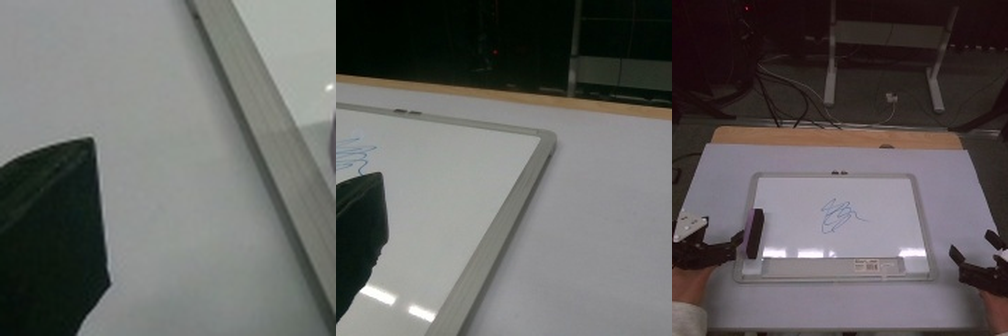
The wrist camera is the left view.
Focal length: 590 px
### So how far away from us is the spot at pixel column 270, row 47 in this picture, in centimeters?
Roughly 24.3 centimeters.

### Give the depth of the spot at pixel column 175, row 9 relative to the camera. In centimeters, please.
The spot at pixel column 175, row 9 sits about 27.3 centimeters away.

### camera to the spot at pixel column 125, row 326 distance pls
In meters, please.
The camera is 0.185 meters from the spot at pixel column 125, row 326.

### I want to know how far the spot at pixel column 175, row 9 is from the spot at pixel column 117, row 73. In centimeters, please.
Estimated: 4.7 centimeters.

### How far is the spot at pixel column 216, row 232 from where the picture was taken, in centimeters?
Estimated at 20.0 centimeters.

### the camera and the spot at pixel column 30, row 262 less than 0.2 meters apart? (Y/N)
Y

